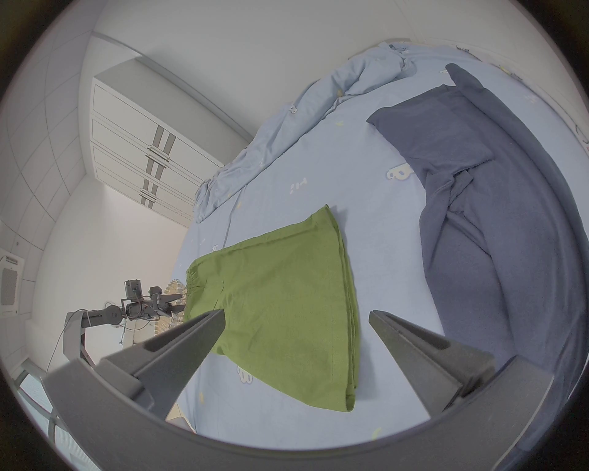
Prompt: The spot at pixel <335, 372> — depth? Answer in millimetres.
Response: 134 millimetres, roughly.

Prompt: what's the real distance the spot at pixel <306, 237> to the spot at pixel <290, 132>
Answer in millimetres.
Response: That's roughly 433 millimetres.

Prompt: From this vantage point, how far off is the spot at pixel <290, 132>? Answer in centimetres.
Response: 49.7 centimetres, roughly.

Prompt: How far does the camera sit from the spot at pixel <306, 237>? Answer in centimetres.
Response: Roughly 26.3 centimetres.

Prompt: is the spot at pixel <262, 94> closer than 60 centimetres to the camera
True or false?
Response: false

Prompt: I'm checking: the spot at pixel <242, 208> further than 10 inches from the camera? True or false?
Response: true

